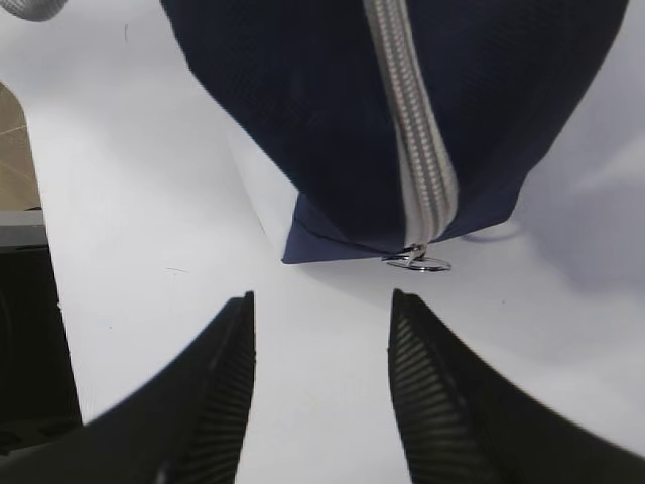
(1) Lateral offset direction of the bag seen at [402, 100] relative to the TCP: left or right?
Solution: right
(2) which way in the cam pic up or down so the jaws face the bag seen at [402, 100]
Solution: up
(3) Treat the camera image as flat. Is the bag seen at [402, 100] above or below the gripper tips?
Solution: above
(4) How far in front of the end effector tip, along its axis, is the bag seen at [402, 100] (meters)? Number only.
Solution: 0.022
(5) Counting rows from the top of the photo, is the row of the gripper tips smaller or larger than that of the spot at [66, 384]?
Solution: smaller
